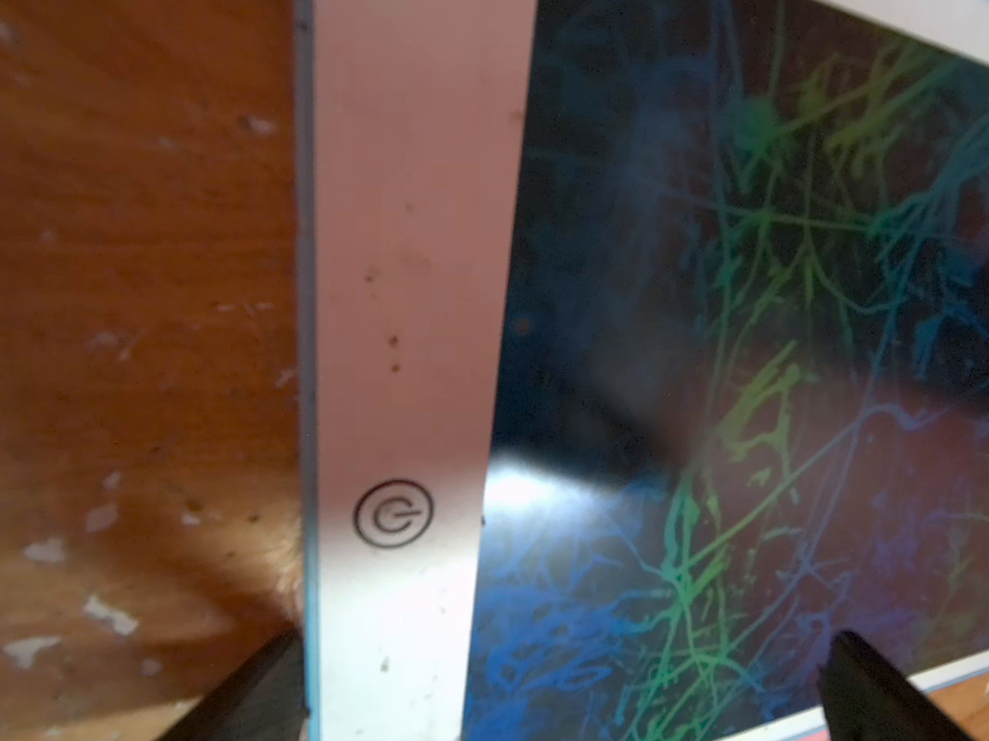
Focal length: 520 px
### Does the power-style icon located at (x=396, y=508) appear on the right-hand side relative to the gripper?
nope

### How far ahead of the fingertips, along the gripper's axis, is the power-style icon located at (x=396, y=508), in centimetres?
~0.7 centimetres

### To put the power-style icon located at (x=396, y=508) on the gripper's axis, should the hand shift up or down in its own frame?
up

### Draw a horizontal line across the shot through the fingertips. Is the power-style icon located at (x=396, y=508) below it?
nope

